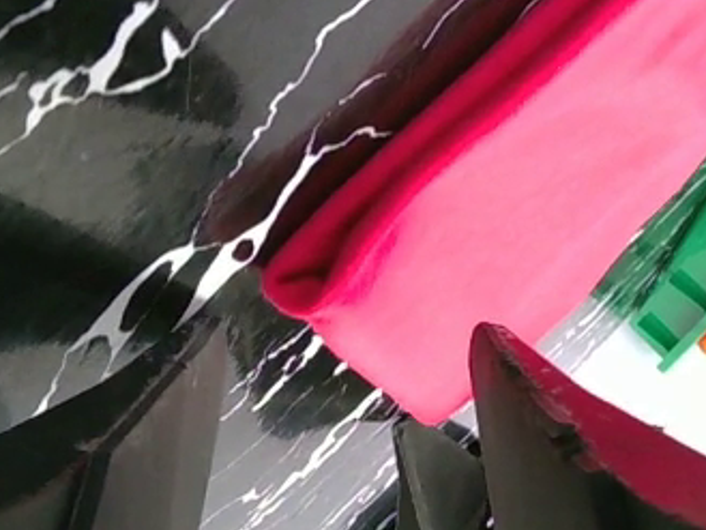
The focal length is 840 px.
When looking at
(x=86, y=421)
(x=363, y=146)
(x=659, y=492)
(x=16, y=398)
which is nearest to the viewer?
(x=659, y=492)

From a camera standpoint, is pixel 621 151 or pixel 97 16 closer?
pixel 97 16

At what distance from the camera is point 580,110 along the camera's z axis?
17.7 cm

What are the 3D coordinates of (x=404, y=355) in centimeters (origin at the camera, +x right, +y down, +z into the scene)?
(1.3, 2.3, 21.8)

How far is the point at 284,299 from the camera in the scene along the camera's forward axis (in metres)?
0.150

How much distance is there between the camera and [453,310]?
222 mm

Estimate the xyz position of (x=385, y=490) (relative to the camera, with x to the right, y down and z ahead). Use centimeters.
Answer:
(1.7, 12.2, 45.7)

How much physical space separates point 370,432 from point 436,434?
0.046 m

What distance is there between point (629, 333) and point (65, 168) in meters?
0.862

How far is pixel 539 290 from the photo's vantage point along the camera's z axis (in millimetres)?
278

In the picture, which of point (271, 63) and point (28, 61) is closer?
point (28, 61)

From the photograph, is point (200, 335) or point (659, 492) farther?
point (200, 335)

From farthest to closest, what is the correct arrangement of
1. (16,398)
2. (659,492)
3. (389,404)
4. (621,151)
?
(389,404)
(621,151)
(16,398)
(659,492)

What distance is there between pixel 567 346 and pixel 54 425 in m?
0.559

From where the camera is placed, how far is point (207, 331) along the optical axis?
0.145 metres

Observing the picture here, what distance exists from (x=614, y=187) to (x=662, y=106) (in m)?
0.034

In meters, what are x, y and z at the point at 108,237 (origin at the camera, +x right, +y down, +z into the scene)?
(-0.033, -0.004, 0.111)

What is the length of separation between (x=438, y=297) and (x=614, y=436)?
0.109 meters

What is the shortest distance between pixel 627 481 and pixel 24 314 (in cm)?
7.7

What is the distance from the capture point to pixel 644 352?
88.2cm

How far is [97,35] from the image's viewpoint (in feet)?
0.278

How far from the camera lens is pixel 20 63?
8.0cm

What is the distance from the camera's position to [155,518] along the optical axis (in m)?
0.108
